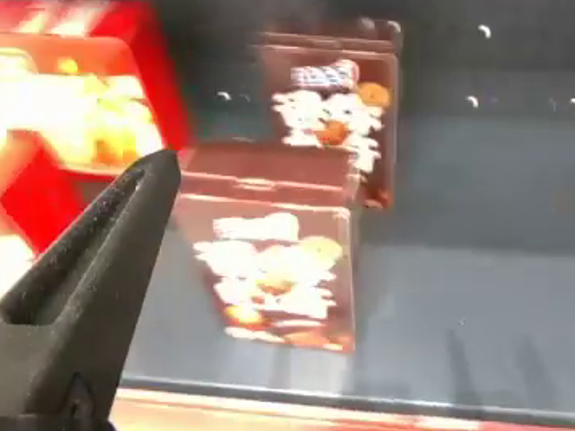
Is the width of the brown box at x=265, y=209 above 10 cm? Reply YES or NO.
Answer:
NO
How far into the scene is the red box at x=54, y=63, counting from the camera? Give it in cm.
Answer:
36.8 cm
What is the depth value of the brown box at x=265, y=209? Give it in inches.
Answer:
9.9 in
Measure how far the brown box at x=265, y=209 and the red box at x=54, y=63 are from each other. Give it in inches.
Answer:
8.9 in
